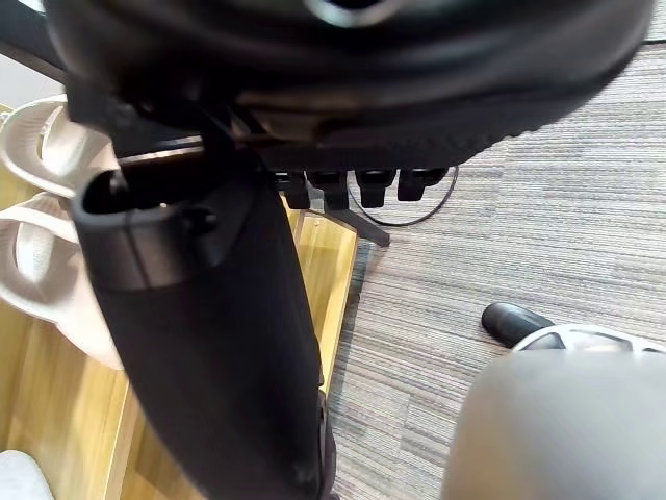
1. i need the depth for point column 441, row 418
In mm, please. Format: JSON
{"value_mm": 545}
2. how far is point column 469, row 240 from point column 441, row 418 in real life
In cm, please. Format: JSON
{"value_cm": 31.8}
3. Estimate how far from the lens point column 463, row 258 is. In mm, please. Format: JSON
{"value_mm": 568}
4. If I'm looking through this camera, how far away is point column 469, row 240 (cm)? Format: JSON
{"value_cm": 56.8}
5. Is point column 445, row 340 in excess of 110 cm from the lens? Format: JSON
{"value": false}
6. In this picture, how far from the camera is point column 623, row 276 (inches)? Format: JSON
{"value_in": 18.2}
